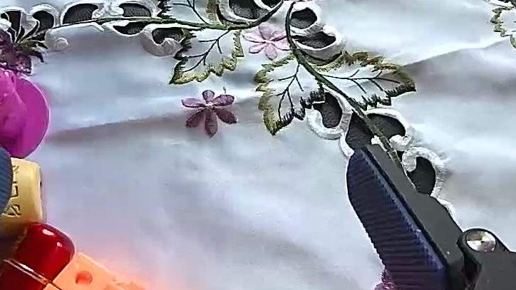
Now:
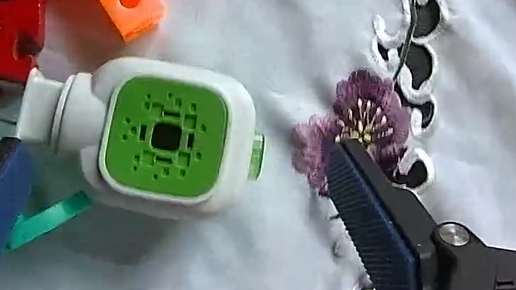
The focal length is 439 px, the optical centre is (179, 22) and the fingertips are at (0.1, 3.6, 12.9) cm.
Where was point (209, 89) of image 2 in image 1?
out of view
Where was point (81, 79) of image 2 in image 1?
out of view
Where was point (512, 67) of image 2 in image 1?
out of view
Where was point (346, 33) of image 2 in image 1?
[360, 246]
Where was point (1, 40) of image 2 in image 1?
out of view
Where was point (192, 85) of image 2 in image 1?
out of view
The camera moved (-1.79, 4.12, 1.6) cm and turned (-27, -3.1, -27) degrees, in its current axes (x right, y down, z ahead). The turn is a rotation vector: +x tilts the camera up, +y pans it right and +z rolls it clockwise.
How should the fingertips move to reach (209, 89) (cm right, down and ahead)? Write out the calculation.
In image 1: out of view, so can't triangulate
Depth ≈ 13.5 cm
Right of the camera = (x − centre x) × depth ÷ focal length = (209 − 179) × 13.5 ÷ 439 = 0.9 cm
Down from the camera = (y − centre y) × depth ÷ focal length = (89 − 22) × 13.5 ÷ 439 = 2.1 cm
Offset = (right, down, depth) − fingertips = (0.9, 2.1, 13.5) − (0.1, 3.6, 12.9) = (0.8, -1.5, 0.6) cm
Between the fingers? maybe
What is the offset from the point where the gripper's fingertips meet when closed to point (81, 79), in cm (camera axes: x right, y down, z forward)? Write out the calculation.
In image 1: out of view, so can't triangulate
Depth ≈ 13.9 cm
Right of the camera = (x − centre x) × depth ÷ focal length = (81 − 179) × 13.9 ÷ 439 = -3.1 cm
Down from the camera = (y − centre y) × depth ÷ focal length = (79 − 22) × 13.9 ÷ 439 = 1.8 cm
Offset = (right, down, depth) − fingertips = (-3.1, 1.8, 13.9) − (0.1, 3.6, 12.9) = (-3.2, -1.8, 1.0) cm
Between the fingers? maybe
